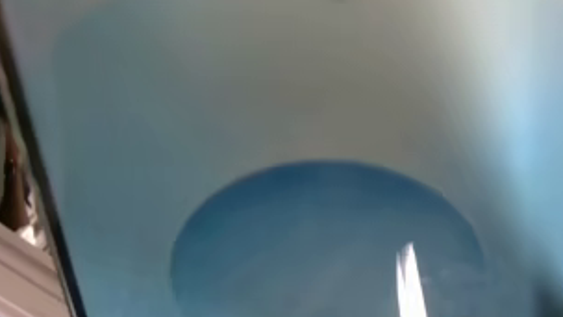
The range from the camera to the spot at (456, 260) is 78 millimeters.
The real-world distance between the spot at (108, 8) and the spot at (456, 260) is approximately 52 millimeters.
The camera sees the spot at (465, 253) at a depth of 77 millimeters.
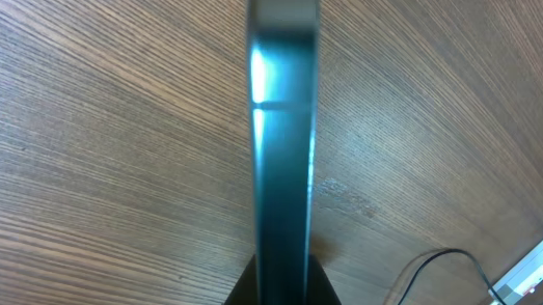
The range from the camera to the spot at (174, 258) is 299 millimeters.
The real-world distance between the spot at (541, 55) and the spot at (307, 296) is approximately 379 millimeters.
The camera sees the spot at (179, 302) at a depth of 328 millimeters.
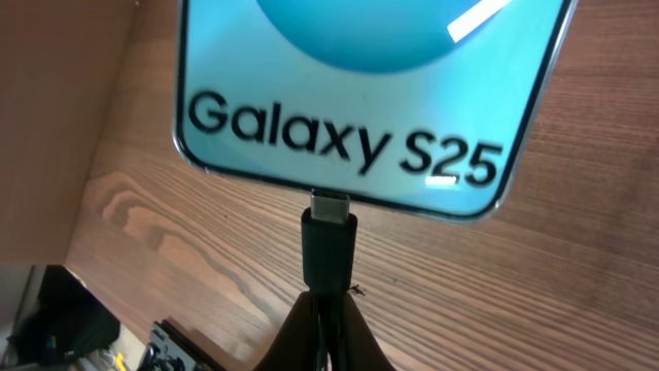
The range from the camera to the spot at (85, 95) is 691 millimeters.
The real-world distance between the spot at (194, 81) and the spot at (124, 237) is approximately 648 millimeters.
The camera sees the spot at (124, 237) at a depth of 604 millimeters.
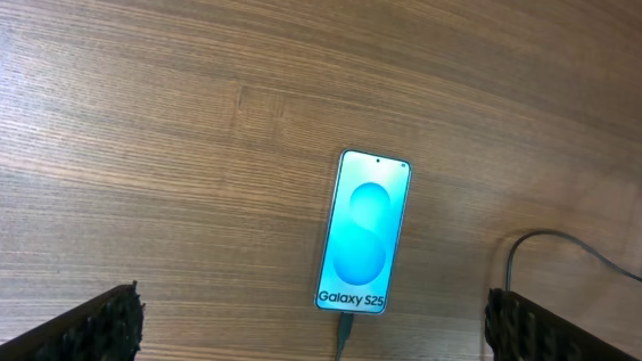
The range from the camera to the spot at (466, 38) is 371 millimeters.
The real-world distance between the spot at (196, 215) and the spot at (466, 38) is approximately 312 millimeters.
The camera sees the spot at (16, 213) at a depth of 270 millimeters.
